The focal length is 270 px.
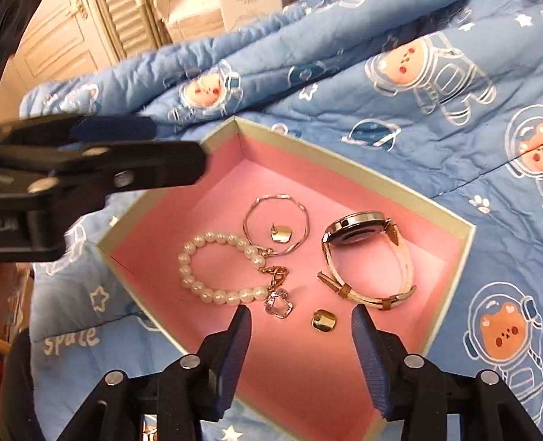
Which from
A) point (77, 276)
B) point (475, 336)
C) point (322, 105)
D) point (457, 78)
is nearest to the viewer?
point (475, 336)

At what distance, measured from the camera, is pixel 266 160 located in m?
0.226

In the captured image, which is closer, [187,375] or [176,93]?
[187,375]

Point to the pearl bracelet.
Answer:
[214,274]

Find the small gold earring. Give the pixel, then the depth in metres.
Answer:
(323, 322), 0.153 metres

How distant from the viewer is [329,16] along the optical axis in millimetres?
194

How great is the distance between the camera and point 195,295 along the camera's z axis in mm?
177

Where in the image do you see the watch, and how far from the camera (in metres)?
(361,239), 0.168 metres

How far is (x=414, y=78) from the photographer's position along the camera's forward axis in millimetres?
177

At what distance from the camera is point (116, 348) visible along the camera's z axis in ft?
0.526

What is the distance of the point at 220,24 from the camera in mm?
851

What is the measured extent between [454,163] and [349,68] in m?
0.134

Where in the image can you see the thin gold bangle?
(277, 226)

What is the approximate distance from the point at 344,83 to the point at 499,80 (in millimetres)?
144

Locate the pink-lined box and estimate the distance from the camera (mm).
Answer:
(458, 239), 138 mm

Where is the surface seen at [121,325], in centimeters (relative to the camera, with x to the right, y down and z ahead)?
(-11.9, 7.8, 17.1)

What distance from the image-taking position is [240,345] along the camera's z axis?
0.092 m

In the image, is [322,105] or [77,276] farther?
[322,105]

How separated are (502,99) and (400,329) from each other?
8.04 inches

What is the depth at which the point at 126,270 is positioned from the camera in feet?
0.570

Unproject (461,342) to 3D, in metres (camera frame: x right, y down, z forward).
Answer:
(0.122, 0.078, 0.126)
